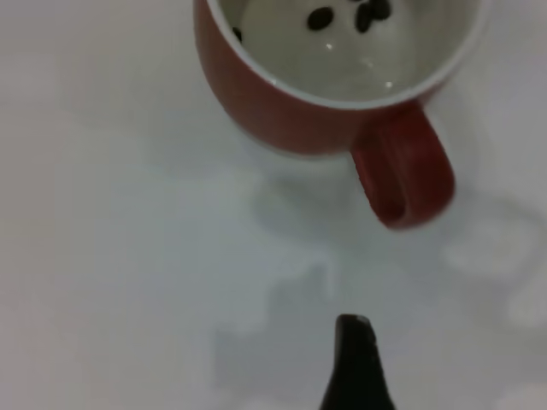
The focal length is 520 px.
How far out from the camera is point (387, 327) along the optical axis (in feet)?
0.782

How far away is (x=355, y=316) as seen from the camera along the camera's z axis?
0.781ft

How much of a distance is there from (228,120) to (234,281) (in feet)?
0.239

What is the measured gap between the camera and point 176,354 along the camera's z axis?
234mm

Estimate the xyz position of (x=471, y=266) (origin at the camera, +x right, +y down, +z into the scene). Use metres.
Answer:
(0.093, 0.026, 0.240)

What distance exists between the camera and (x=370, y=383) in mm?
91

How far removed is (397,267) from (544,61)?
0.383 feet

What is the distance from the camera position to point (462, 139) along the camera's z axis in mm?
240

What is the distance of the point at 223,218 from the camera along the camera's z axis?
23.5 cm

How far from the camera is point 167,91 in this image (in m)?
0.234

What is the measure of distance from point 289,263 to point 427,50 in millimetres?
113

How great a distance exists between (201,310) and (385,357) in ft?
0.285

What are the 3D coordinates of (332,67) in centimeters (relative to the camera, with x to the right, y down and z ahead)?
(2.9, -6.4, 23.7)

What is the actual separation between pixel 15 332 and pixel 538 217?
0.790 ft

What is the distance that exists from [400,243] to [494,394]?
8.2 centimetres

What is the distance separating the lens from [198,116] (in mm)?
234

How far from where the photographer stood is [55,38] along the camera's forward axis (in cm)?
23.2

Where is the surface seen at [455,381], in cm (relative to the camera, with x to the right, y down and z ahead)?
(8.5, 7.9, 24.0)
